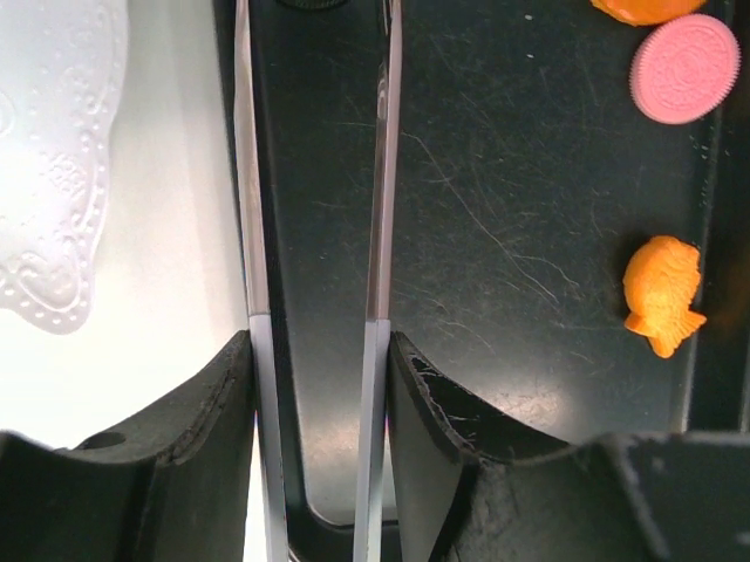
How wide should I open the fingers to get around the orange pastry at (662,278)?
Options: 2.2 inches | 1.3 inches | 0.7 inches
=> 1.3 inches
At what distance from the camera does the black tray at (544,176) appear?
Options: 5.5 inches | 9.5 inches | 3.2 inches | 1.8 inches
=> 9.5 inches
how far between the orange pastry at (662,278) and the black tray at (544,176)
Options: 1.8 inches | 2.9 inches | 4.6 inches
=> 2.9 inches
